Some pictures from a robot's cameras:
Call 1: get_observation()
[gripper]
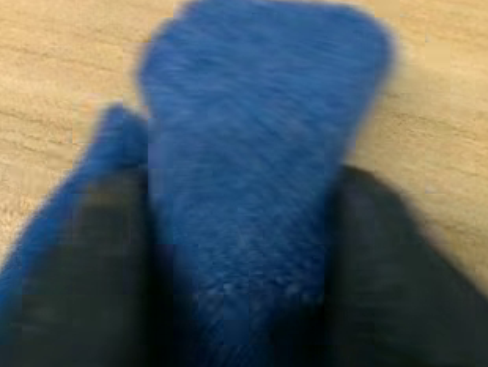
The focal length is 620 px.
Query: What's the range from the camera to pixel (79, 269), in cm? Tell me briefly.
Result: That's 6.8 centimetres.
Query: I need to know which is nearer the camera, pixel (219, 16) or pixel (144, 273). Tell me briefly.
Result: Pixel (144, 273) is in front.
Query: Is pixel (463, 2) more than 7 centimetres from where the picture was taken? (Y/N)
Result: Y
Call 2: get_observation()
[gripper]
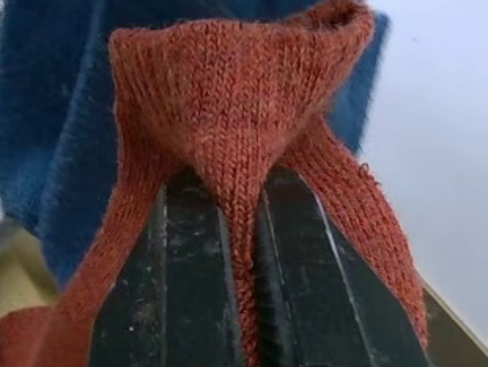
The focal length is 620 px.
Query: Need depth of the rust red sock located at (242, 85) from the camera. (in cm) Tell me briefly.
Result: The depth is 8.8 centimetres.
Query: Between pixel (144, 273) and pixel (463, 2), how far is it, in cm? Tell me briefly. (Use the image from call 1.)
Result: About 10.4 centimetres apart.
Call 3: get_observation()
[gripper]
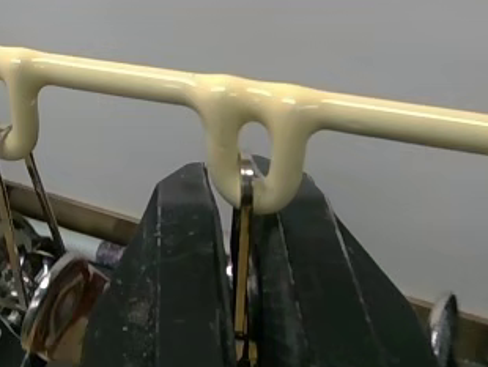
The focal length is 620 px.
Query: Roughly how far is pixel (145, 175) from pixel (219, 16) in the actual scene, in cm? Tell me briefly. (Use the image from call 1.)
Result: approx 4.1 centimetres
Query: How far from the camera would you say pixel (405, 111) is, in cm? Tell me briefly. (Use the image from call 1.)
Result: 12.6 centimetres from the camera.
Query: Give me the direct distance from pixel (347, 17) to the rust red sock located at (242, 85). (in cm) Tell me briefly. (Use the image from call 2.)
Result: About 2.6 centimetres apart.
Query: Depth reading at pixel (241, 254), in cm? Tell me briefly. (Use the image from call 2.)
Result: Close to 7.7 centimetres.
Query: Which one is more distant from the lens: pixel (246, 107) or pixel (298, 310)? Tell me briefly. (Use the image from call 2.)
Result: Farther: pixel (246, 107)
